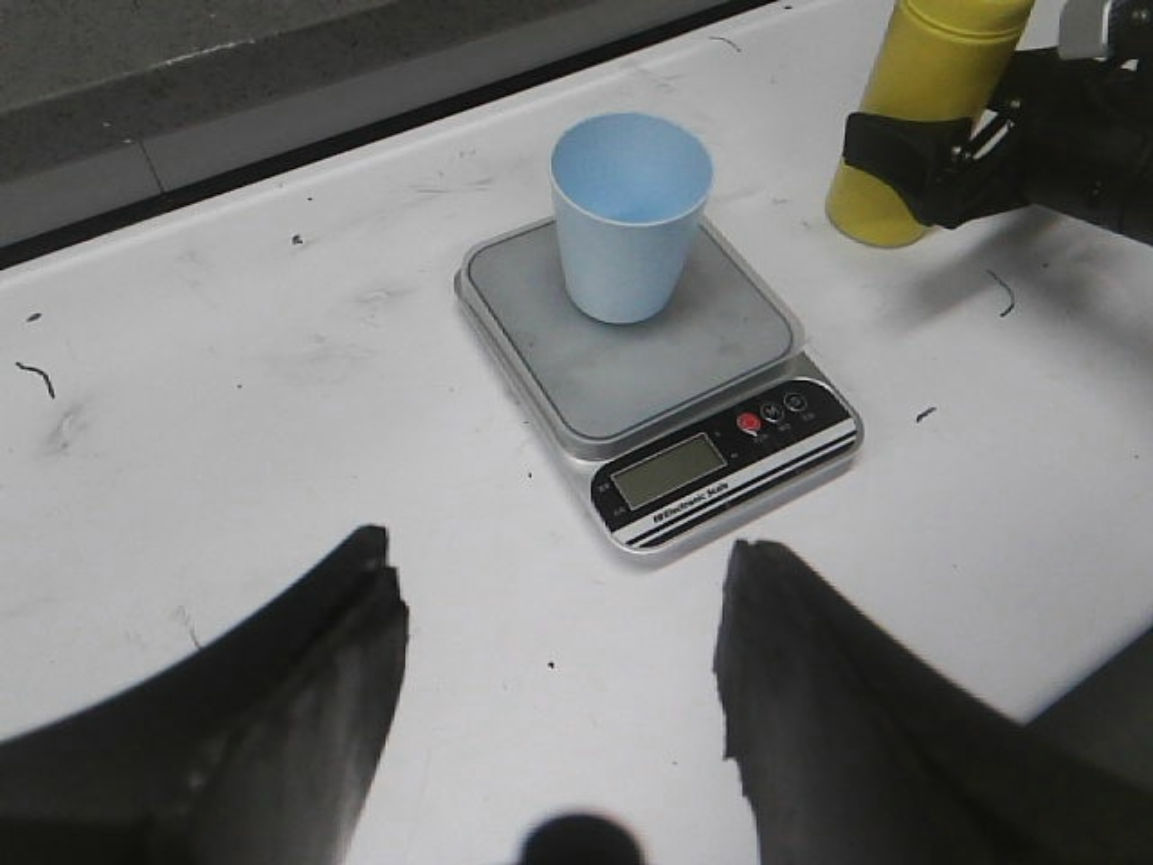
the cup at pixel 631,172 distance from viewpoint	43.5 cm
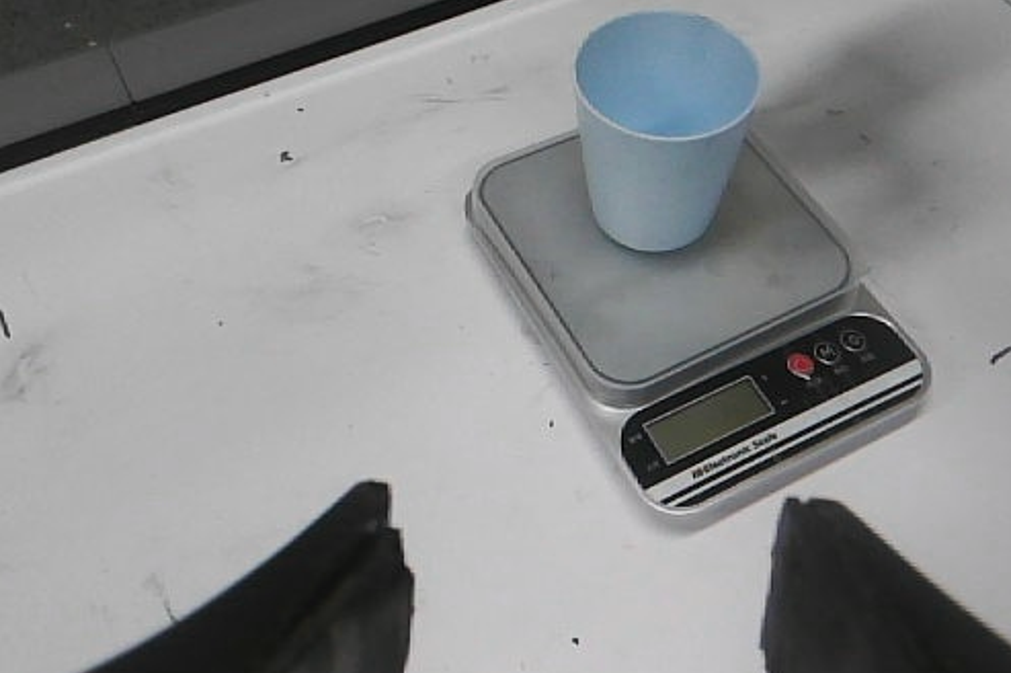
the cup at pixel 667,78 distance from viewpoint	43.5 cm
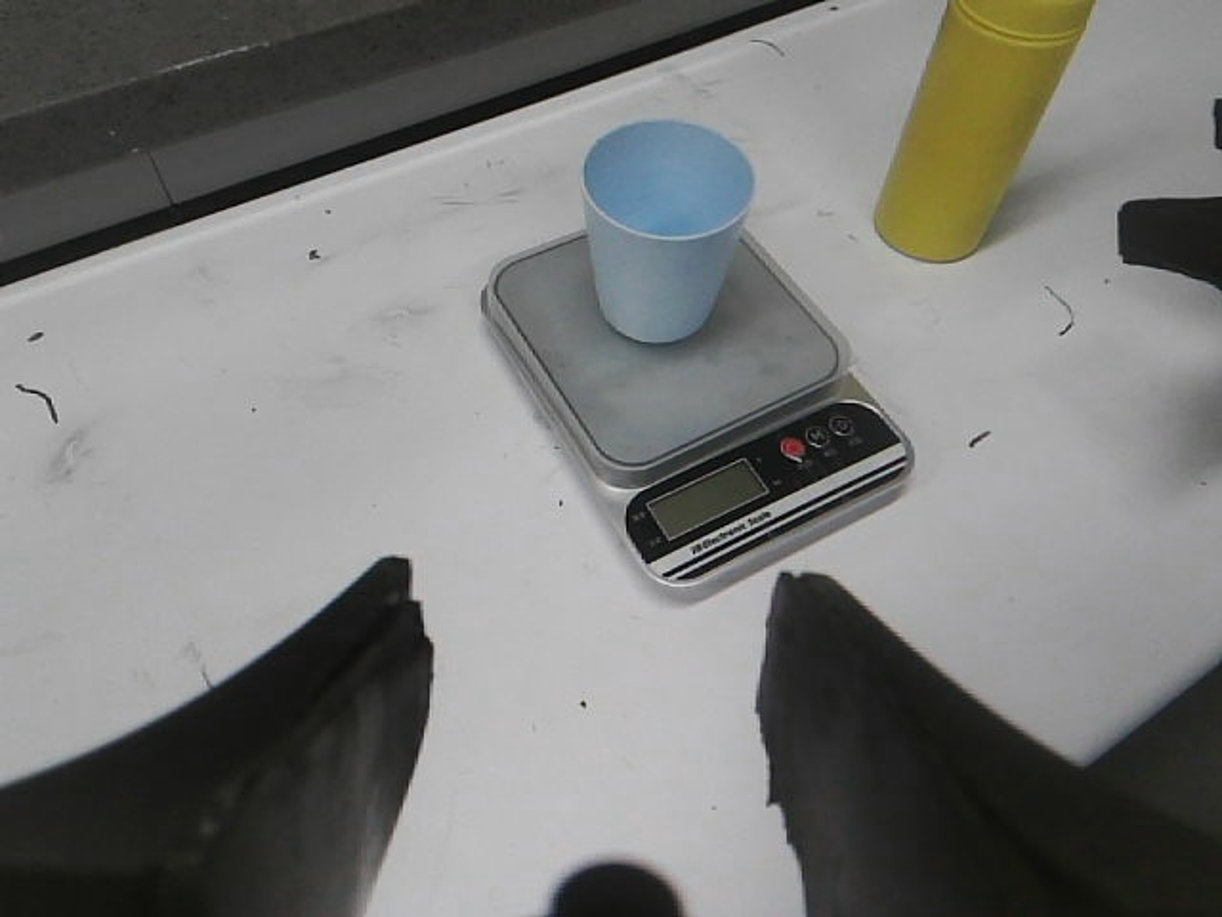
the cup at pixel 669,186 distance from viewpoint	43.6 cm
